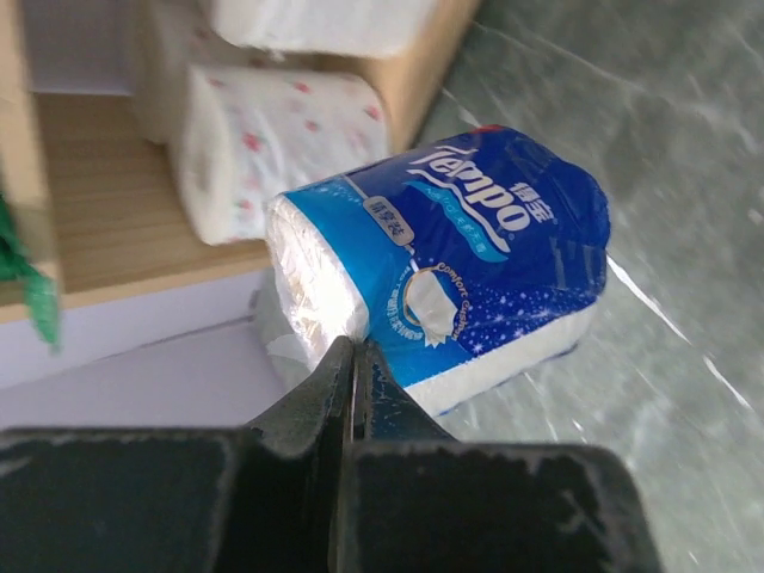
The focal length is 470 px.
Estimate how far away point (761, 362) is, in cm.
23.8
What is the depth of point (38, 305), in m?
0.220
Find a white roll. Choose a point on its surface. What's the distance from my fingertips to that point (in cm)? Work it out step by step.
Where the fingertips would meet: pixel (384, 348), depth ≈ 14.9 cm
White roll: pixel (370, 29), depth ≈ 25.4 cm
Forward = object depth - fingertip depth = 25.4 - 14.9 = 10.5 cm
Right of the fingertips ≈ -0.7 cm
Down from the fingertips ≈ -16.1 cm
Straight-line distance = √(forward² + right² + down²) = √(10.5² + (-0.7)² + (-16.1)²) = 19.2 cm
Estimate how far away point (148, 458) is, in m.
0.032
